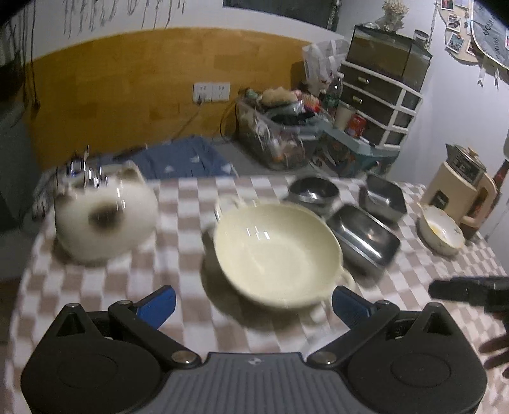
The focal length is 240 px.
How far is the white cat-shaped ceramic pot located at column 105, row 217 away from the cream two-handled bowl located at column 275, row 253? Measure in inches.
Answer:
10.2 inches.
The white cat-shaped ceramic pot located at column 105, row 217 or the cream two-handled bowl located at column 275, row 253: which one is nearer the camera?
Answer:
The white cat-shaped ceramic pot.
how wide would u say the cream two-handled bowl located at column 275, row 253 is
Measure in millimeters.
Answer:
178 millimeters.
